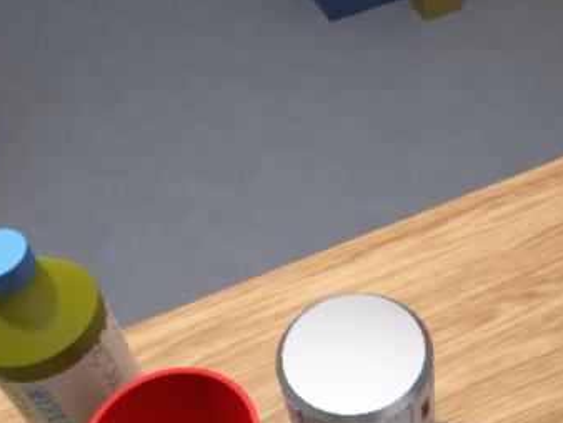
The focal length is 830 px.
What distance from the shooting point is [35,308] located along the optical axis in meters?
0.41

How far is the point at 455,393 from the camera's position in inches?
18.82

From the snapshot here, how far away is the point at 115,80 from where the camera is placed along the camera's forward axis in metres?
2.05

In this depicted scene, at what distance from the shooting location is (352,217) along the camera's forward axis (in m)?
1.64

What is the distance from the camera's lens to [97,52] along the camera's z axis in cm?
214.0

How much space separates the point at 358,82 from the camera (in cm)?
192.2

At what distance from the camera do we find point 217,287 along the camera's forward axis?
1571 mm

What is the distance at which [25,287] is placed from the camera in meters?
0.41

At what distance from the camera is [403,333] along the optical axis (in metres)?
0.38
